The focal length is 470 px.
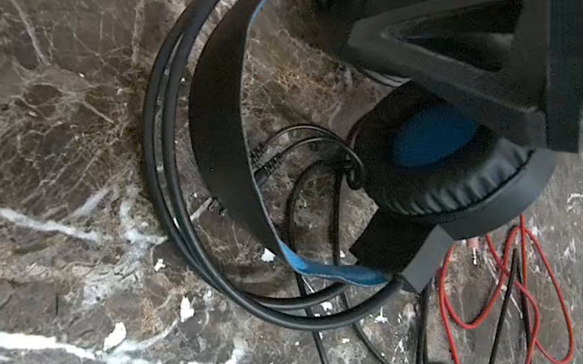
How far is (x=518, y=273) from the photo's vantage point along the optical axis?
20.67 inches

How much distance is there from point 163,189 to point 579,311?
57.2 cm

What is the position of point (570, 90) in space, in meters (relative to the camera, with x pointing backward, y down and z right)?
(-0.158, -0.026, 0.078)

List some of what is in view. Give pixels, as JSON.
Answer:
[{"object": "blue-lined headband", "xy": [230, 114]}]

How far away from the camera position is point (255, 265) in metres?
0.269

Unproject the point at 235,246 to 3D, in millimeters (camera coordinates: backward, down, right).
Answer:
(-260, 32, -32)

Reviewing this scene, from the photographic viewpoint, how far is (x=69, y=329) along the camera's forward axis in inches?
7.32

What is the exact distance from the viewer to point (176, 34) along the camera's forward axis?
0.695 ft

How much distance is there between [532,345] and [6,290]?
0.482 m

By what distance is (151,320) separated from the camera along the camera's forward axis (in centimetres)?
21.6

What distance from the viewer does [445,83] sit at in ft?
0.622

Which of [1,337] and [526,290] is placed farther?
[526,290]

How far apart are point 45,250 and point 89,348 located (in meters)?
0.043

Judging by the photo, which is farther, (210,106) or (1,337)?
(210,106)

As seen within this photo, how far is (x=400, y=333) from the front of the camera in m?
0.369

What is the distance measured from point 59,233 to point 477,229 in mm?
197

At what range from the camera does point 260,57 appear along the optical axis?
0.291 meters

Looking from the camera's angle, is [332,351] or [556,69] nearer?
[556,69]
